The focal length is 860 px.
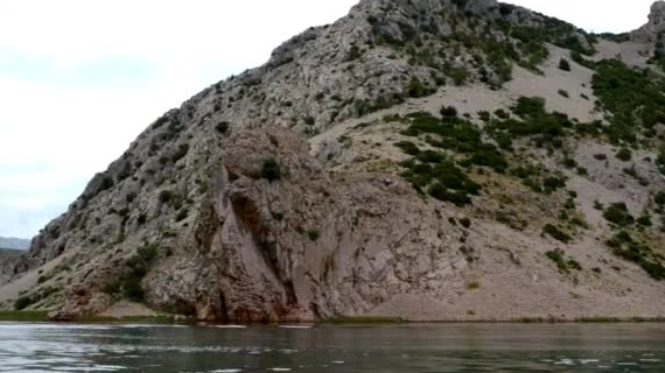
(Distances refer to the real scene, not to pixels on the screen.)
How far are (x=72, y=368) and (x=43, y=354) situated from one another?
686cm

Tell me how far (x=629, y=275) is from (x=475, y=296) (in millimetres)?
17537

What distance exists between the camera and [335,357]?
1178 inches

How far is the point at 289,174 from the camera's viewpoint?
229 feet

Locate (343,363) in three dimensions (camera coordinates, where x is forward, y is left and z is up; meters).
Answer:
(27.52, -0.36, -5.66)

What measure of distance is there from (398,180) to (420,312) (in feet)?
52.3

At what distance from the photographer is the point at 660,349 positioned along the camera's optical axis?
35.1m

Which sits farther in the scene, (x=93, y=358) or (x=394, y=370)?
(x=93, y=358)

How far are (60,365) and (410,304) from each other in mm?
41059

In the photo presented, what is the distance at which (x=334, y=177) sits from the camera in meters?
73.8

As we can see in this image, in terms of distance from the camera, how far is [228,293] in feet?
209

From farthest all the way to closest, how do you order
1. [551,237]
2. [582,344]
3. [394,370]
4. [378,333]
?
[551,237], [378,333], [582,344], [394,370]

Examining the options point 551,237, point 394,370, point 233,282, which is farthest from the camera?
point 551,237

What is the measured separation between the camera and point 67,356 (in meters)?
31.4

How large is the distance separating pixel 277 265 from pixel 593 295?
26.1m

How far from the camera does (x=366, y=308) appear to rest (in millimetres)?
65131

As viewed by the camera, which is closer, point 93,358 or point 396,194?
point 93,358

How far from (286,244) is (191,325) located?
9542mm

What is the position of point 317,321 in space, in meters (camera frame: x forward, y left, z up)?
(63.61, 1.08, -9.98)

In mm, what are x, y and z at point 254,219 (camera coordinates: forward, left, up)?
(65832, 5946, -2549)

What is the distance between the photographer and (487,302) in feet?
216

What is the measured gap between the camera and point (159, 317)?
71.8 m

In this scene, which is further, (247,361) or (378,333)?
(378,333)
